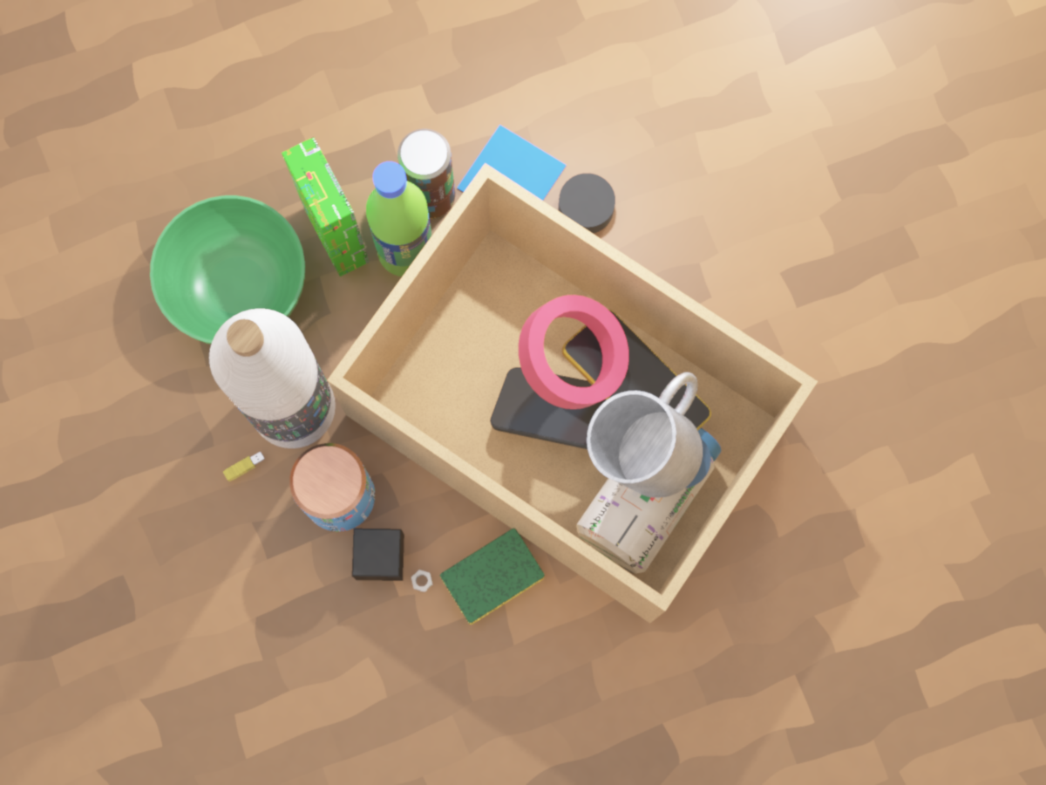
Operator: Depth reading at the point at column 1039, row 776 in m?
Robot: approx. 1.61 meters
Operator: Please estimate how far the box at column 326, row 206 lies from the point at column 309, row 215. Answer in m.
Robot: approx. 0.13 meters
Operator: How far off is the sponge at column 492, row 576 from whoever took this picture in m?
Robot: approx. 1.62 meters
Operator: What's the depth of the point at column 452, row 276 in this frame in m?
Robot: approx. 1.69 meters
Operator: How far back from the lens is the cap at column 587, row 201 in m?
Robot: approx. 1.70 meters
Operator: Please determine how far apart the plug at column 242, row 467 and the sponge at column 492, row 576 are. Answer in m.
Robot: approx. 0.28 meters
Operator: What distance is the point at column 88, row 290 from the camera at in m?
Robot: approx. 1.71 meters
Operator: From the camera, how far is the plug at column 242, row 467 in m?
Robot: approx. 1.66 meters
